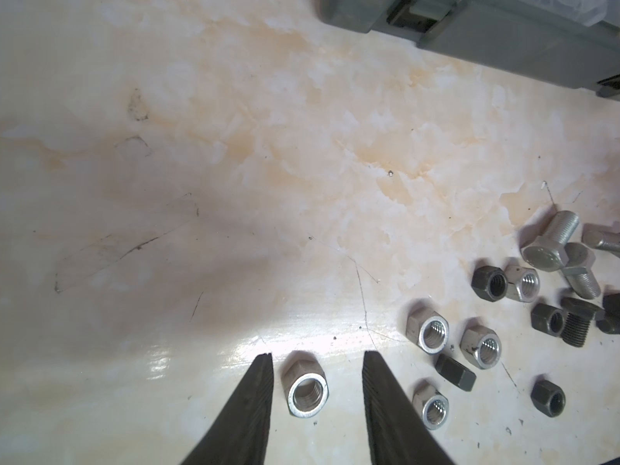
> Is it a move to the right to line the TCP up with the hex nut at pixel x=488, y=278? (Y/N)
Y
> how far do the fingers have to go forward to get to the hex nut at pixel x=488, y=278
Tell me briefly.
8.2 cm.
> How far back from the lens is the silver nut at pixel x=480, y=347? Tell me briefly.
18.9 cm.
> Which way, and how far, should the hand shift sideways to be centered on the silver nut at pixel x=480, y=347? Tell me briefly.
About 12.3 cm to the right, I think.
